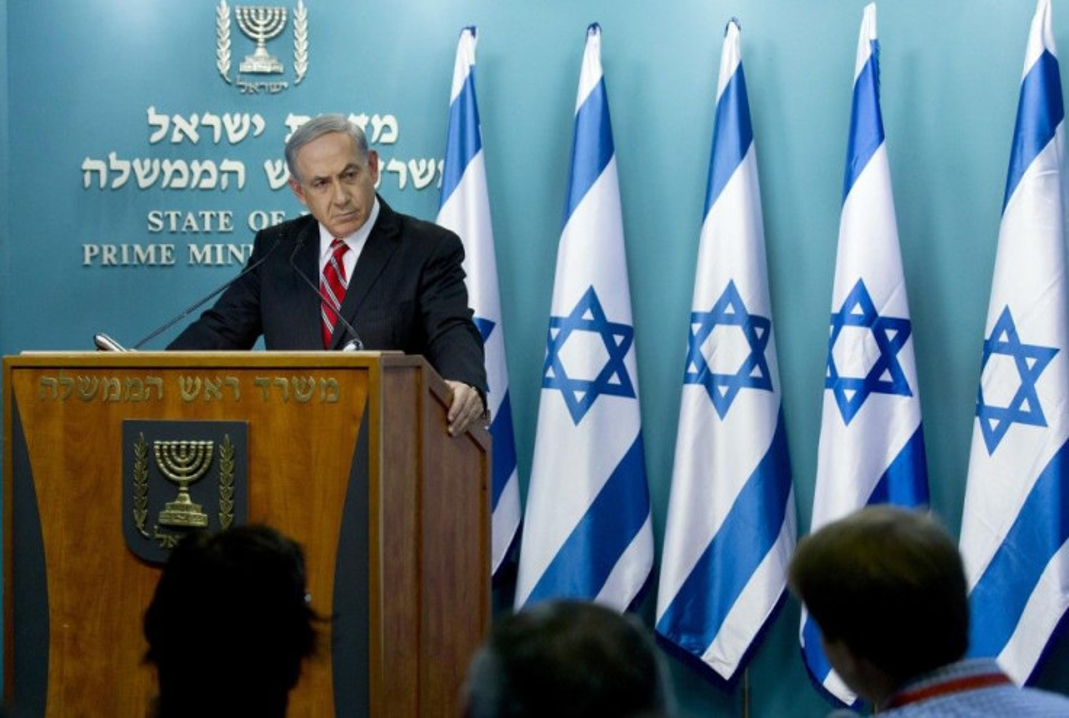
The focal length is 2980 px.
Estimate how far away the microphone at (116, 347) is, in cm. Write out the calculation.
Edge pixels: (92, 341), (263, 261)
Actual span across the line of sight ~ 39.8 cm
Span in the image = sqrt((263 - 92)**2 + (341 - 261)**2) = 189 px
Distance = focal length * actual span / span in the image = 2980 * 39.8 / 189 = 627.5 cm
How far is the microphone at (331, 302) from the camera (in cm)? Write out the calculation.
Edge pixels: (333, 238), (345, 350)
Actual span across the line of sight ~ 26.3 cm
Span in the image = sqrt((345 - 333)**2 + (350 - 238)**2) = 113 px
Distance = focal length * actual span / span in the image = 2980 * 26.3 / 113 = 693.6 cm
